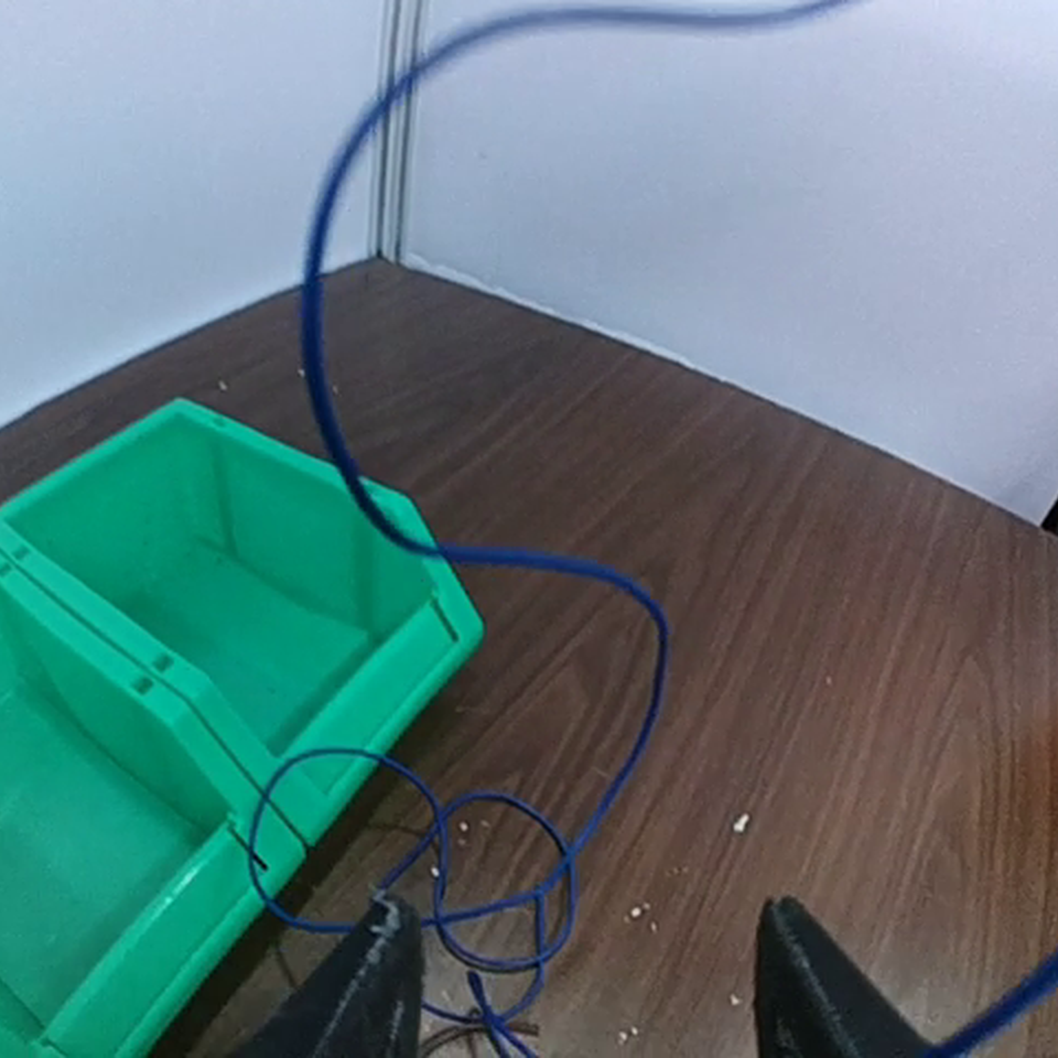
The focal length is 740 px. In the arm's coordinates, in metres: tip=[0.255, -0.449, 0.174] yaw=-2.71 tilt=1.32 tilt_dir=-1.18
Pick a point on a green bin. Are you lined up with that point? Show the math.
Green bin: pixel (212, 549)
Where the gripper would land if it went straight down: below the picture
Offset right in the picture ≈ -0.172 m
Offset up in the picture ≈ 0.230 m
Picture right, in the arm's axes = (cos(yaw), sin(yaw)) = (cos(-2.71), sin(-2.71)) = (-0.908, -0.418)
Picture up, in the arm's axes = (-sin(yaw), cos(yaw)) = (0.418, -0.908)
Move = offset right × picture right + offset up × picture up = -0.172 × (-0.908, -0.418) + 0.230 × (0.418, -0.908) = (0.252, -0.137) m
New position = tip + move = (0.255, -0.449) + (0.252, -0.137) = (0.507, -0.586) m
Distance to move = √(0.252² + (-0.137)²) = 0.287 m
Lined up (within 0.02 m)? 0.287 ≥ 0.02, so no
